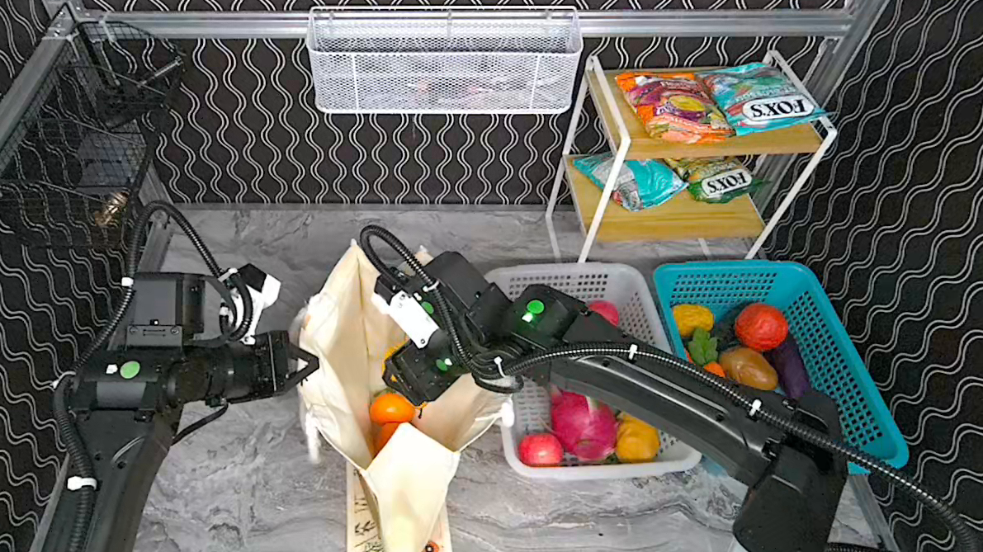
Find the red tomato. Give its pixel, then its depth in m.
(761, 326), 0.956 m
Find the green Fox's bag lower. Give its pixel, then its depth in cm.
(717, 178), 100.9 cm
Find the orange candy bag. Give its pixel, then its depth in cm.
(682, 108), 83.1 cm
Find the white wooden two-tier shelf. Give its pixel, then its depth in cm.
(616, 115), 84.8 cm
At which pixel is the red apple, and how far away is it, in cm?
(536, 449), 85.5 cm
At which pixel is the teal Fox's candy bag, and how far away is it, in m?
(753, 98), 0.842 m
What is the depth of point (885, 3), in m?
0.90
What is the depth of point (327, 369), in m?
0.75
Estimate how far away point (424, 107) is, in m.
0.93
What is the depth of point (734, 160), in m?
1.04
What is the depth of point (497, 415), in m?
0.68
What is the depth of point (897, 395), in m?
0.86
